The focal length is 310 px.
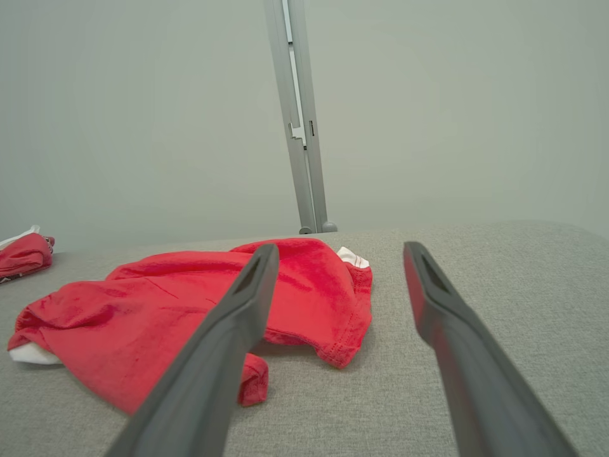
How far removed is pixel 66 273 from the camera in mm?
466

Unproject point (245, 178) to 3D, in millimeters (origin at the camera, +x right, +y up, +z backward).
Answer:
(-123, 107, -672)

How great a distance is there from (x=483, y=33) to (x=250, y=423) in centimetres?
66.9

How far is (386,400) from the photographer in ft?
0.723

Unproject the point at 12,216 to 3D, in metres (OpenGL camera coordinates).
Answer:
(-0.750, 0.030, -0.829)

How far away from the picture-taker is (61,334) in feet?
0.892

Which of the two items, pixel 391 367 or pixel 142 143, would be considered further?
pixel 142 143

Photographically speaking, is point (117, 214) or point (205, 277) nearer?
point (205, 277)

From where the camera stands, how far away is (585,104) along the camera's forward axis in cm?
53.7

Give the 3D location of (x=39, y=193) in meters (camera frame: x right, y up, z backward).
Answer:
(-0.643, 0.086, -0.785)

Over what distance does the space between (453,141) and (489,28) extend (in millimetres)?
200

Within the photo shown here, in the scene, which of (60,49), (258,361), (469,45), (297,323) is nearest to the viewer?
(258,361)

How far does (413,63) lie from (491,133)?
202 mm

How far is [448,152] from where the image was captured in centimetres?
59.9

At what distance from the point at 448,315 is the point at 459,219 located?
2.125 ft

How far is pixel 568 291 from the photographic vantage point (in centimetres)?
29.1

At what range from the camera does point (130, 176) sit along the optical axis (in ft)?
2.371

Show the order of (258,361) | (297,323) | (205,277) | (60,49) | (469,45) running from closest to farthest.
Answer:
(258,361)
(297,323)
(205,277)
(469,45)
(60,49)

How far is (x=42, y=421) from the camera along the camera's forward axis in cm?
24.4

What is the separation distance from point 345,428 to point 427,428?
5.5 cm

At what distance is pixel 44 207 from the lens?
0.799 metres

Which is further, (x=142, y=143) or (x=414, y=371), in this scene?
(x=142, y=143)

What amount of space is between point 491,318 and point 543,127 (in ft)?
1.631
